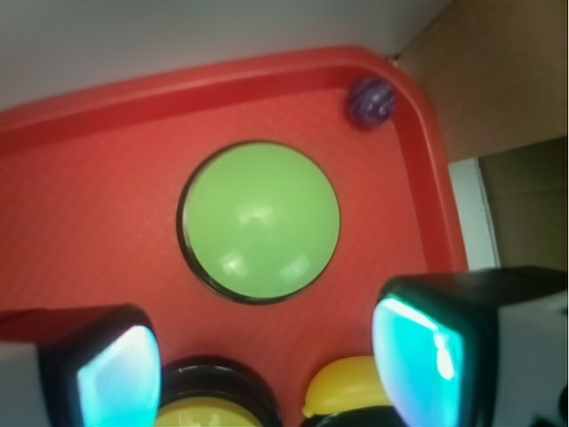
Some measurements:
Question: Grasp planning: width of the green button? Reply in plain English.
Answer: 71 mm, roughly.

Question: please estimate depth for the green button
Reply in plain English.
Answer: The green button sits about 128 mm away.

